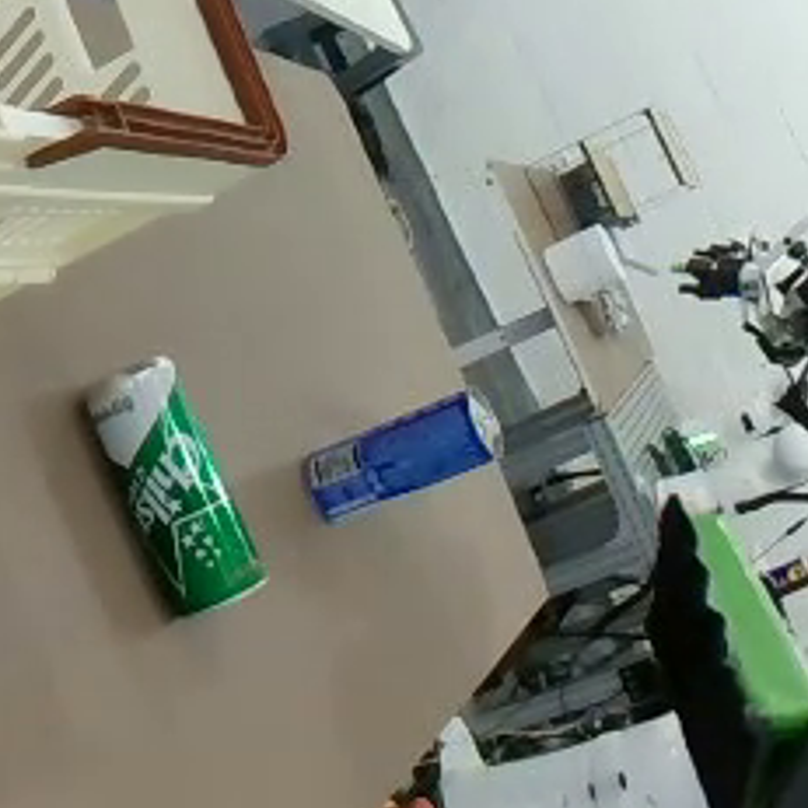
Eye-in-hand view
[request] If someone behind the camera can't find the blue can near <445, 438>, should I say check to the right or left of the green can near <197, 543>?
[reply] right
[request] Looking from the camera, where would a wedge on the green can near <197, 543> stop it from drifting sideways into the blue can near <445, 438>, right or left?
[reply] right
